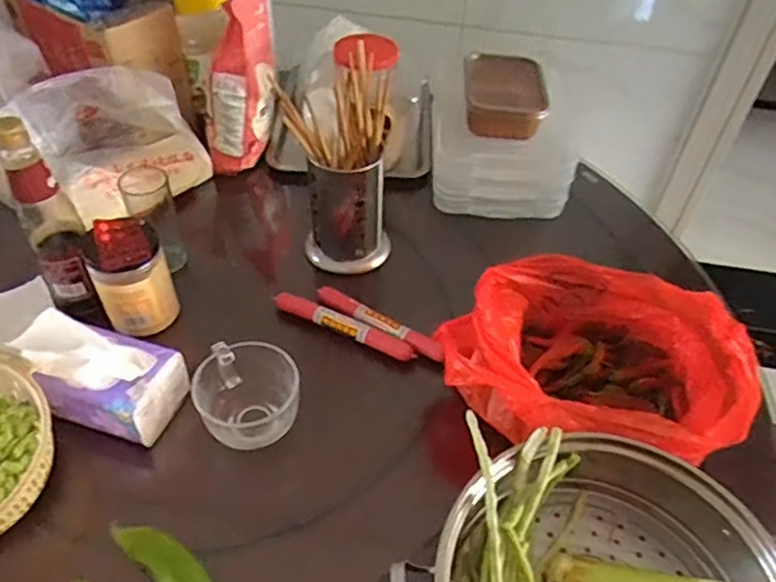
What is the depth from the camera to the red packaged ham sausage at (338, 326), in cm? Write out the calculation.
Edges: (274, 296), (416, 357)
True size parallel to the image plane ≈ 19.1 cm
Apparent size = sqrt((416 - 274)^2 + (357 - 296)^2) = 155 px
Focal length ≈ 620 px
Distance from the camera = focal length * true size / apparent size = 620 * 19.1 / 155 = 76.4 cm
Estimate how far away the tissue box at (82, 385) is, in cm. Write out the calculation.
Edges: (7, 344), (181, 405)
True size parallel to the image plane ≈ 19.1 cm
Apparent size = sqrt((181 - 7)^2 + (405 - 344)^2) = 184 px
Distance from the camera = focal length * true size / apparent size = 620 * 19.1 / 184 = 64.4 cm
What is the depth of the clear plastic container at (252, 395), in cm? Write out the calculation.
Edges: (190, 390), (300, 390)
True size parallel to the image plane ≈ 11.6 cm
Apparent size = 300 - 190 = 110 px
Distance from the camera = focal length * true size / apparent size = 620 * 11.6 / 110 = 65.4 cm
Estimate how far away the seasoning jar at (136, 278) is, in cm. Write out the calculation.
Edges: (107, 220), (152, 336)
True size parallel to the image plane ≈ 14.5 cm
Apparent size = sqrt((152 - 107)^2 + (336 - 220)^2) = 124 px
Distance from the camera = focal length * true size / apparent size = 620 * 14.5 / 124 = 72.5 cm
